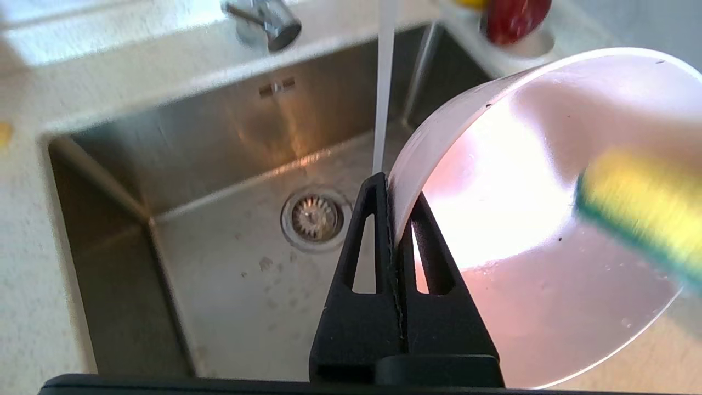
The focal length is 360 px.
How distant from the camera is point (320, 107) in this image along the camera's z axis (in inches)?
20.76

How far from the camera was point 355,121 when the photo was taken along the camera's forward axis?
0.598 m

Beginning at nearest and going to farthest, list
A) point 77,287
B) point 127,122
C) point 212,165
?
point 77,287
point 127,122
point 212,165

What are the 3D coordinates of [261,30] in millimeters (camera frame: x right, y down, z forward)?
(-104, -201, 412)

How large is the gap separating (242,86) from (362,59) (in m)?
0.172

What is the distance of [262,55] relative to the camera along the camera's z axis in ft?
1.388

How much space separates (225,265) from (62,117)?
26.7cm

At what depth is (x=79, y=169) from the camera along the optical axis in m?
0.386

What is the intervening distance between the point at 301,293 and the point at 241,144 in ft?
0.762

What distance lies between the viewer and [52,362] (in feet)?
0.847

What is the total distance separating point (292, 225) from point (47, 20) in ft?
1.233

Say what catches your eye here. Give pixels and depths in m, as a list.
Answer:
- sink (235, 164): 0.532 m

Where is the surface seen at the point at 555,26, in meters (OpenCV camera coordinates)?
(0.284, -0.244, 0.483)

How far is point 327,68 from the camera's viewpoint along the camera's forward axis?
1.556 ft

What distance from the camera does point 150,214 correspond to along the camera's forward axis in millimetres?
524

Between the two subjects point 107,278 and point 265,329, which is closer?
point 107,278

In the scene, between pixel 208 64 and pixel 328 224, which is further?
pixel 328 224

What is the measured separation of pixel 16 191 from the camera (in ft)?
1.041
